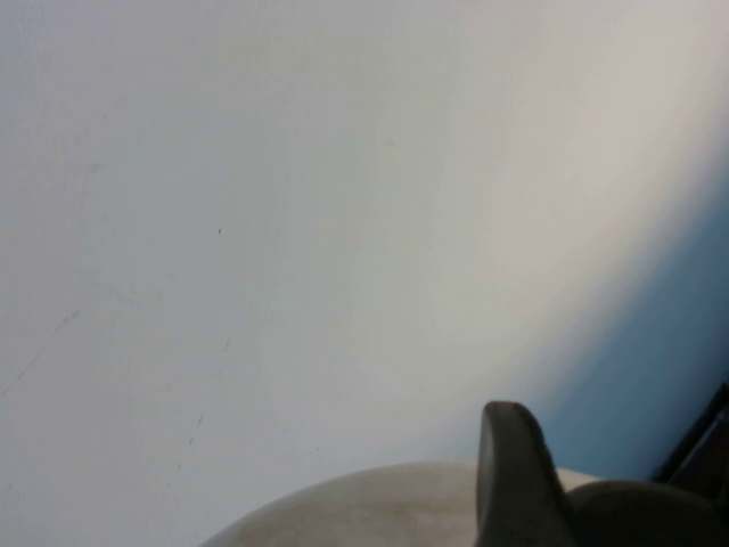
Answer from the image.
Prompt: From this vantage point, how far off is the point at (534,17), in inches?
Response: 16.7 inches from the camera.

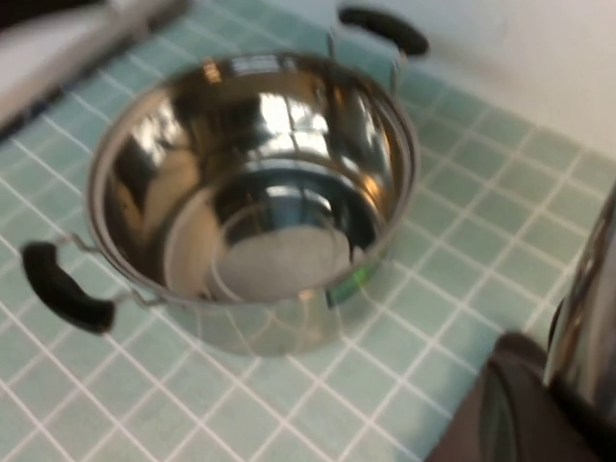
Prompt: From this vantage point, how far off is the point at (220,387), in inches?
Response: 18.2 inches from the camera.

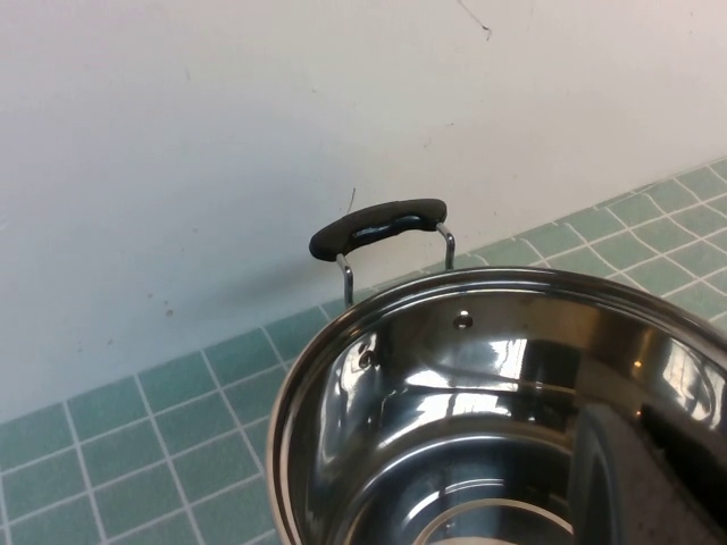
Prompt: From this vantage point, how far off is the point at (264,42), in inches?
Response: 16.4 inches from the camera.

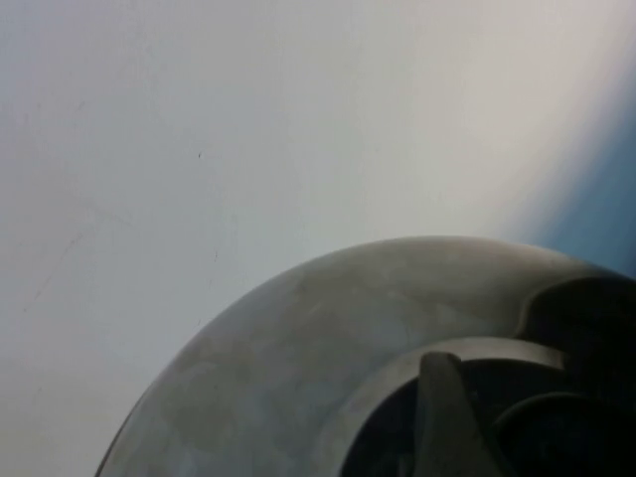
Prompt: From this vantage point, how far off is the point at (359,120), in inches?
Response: 16.5 inches from the camera.

